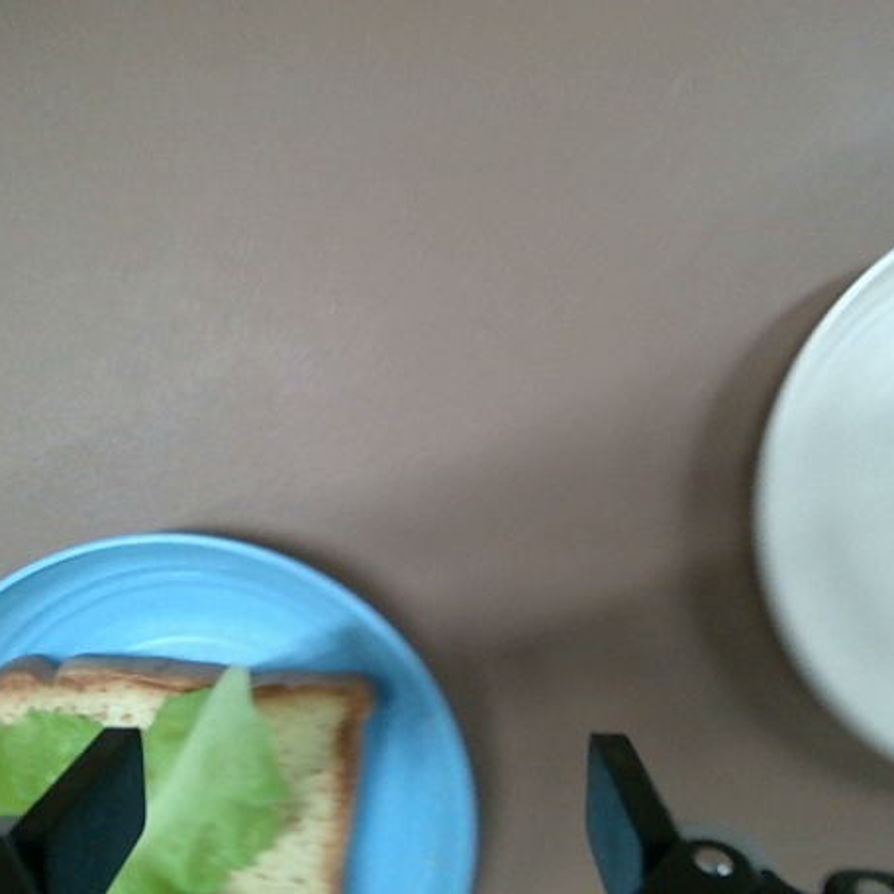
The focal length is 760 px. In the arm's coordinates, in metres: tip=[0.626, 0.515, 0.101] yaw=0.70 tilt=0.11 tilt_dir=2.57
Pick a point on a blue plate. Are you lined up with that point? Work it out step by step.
Blue plate: at (398, 728)
Going straight down, the gripper lands at: (397, 652)
Error right in the image ≈ -0.001 m
Error up in the image ≈ -0.027 m
Image right, in the arm's axes = (cos(yaw), sin(yaw)) = (cos(0.70), sin(0.70)) = (0.765, 0.644)
Image up, in the arm's axes = (-sin(yaw), cos(yaw)) = (-0.644, 0.765)
Move = error right × image right + error up × image up = -0.001 × (0.765, 0.644) + (-0.027) × (-0.644, 0.765) = (0.017, -0.021) m
Goal = tip + move = (0.626, 0.515) + (0.017, -0.021) = (0.643, 0.494) m
Distance to move = √(0.017² + (-0.021)²) = 0.027 m
Lined up (within 0.02 m)? 0.027 ≥ 0.02, so no
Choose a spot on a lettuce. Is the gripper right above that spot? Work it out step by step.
Lettuce: at (163, 793)
Going straight down, the gripper lands at: (397, 652)
Error right in the image ≈ -0.068 m
Error up in the image ≈ -0.034 m
Image right, in the arm's axes = (cos(yaw), sin(yaw)) = (cos(0.70), sin(0.70)) = (0.765, 0.644)
Image up, in the arm's axes = (-sin(yaw), cos(yaw)) = (-0.644, 0.765)
Move = error right × image right + error up × image up = -0.068 × (0.765, 0.644) + (-0.034) × (-0.644, 0.765) = (-0.030, -0.070) m
Goal = tip + move = (0.626, 0.515) + (-0.030, -0.070) = (0.596, 0.445) m
Distance to move = √((-0.030)² + (-0.070)²) = 0.076 m
Lined up (within 0.02 m)? 0.076 ≥ 0.02, so no
